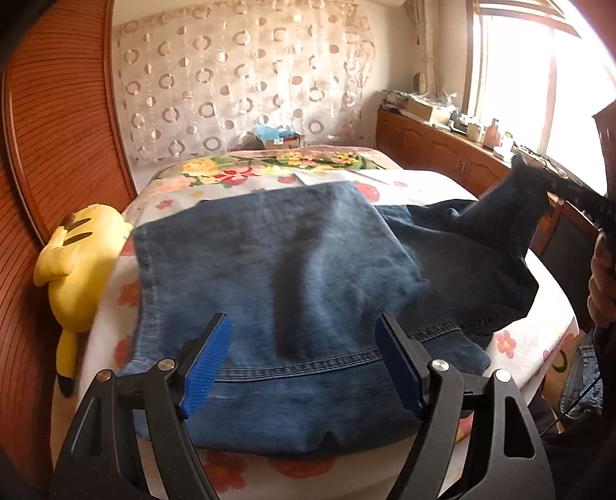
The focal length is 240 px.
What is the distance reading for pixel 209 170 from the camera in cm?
109.5

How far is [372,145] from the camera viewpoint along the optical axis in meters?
2.072

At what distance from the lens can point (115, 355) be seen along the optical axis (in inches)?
6.19

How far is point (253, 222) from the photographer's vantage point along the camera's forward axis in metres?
0.227

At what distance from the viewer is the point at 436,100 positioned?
1418 mm

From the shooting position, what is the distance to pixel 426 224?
291 millimetres

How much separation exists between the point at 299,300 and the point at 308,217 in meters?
0.088

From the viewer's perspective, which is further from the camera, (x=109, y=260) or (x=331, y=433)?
(x=109, y=260)

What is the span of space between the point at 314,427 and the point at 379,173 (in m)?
0.467

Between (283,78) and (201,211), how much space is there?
1.922m

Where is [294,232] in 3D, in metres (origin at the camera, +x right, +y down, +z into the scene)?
(-0.008, -0.026, 0.223)

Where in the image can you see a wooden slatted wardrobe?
[50,135]

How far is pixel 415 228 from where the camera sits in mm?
270

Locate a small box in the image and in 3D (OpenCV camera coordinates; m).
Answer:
(279, 142), at (-0.175, -0.916, 1.687)

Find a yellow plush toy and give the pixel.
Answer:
[81, 269]

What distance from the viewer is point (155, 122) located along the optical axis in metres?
1.406

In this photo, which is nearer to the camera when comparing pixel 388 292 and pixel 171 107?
pixel 388 292

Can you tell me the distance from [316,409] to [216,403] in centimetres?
6.3

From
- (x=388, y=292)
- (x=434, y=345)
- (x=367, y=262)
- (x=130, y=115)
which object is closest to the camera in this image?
(x=434, y=345)

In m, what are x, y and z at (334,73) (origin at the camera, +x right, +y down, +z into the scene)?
(0.268, -1.566, 1.533)
